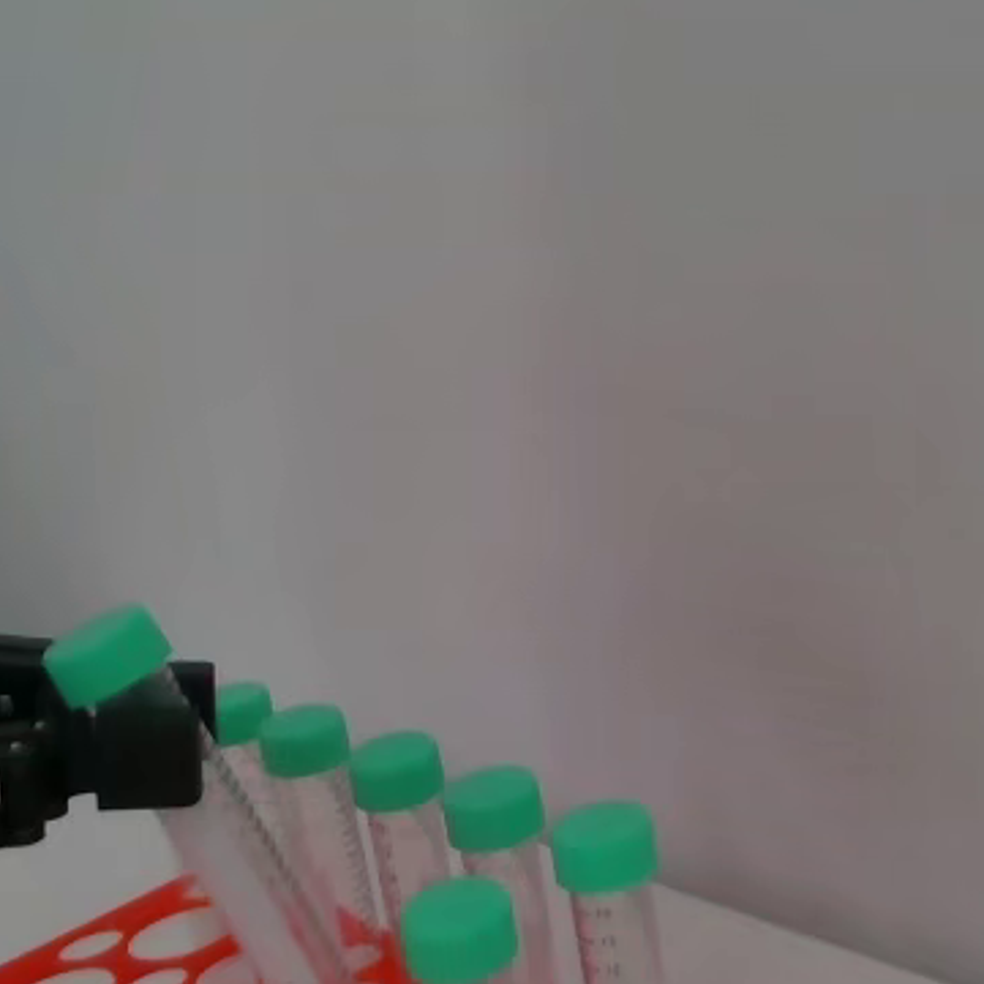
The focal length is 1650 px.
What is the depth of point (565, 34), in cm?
48.3
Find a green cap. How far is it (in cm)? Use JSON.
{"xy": [99, 660], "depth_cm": 34.0}
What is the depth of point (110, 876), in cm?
65.8
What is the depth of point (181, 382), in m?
0.67
